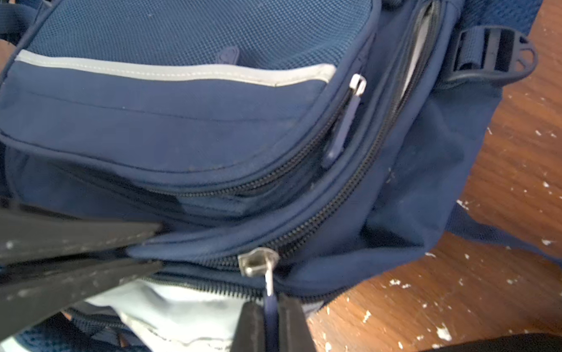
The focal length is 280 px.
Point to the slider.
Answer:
(257, 261)

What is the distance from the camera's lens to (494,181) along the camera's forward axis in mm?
211

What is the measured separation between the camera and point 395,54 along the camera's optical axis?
0.146 metres

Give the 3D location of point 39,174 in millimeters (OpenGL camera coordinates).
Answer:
(-135, 1, -144)

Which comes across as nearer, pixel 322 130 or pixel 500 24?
pixel 322 130

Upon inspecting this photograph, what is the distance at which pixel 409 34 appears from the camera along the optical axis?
15.0 cm

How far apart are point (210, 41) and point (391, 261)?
0.134m

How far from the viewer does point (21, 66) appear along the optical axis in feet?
0.498

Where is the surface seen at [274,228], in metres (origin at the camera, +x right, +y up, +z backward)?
(-0.003, -0.018, -0.110)

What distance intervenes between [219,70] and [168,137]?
0.119 feet

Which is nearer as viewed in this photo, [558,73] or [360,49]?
[360,49]

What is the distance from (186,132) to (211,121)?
1.2 centimetres

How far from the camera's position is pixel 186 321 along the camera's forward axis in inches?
5.07

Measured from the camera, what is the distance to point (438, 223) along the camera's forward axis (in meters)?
0.166

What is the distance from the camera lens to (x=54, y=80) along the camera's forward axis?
5.59 inches

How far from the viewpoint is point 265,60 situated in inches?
4.89

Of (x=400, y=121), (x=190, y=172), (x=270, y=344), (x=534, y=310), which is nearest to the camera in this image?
(x=270, y=344)

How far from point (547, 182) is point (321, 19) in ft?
0.610
